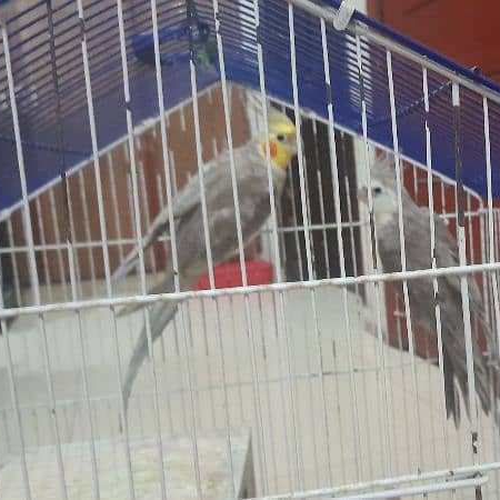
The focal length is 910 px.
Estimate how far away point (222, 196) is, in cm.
58.0
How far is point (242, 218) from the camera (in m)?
0.579
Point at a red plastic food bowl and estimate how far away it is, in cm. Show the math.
Location: (236, 276)
Edges: (197, 281), (272, 269)
Span in the image = √((272 − 197)² + (281 − 269)²) = 76 px
Physical span ≈ 8.0 cm
Distance from the camera = focal length × physical span / span in the image = 910 × 8.0 / 76 = 95.8 cm
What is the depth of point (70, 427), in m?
0.673
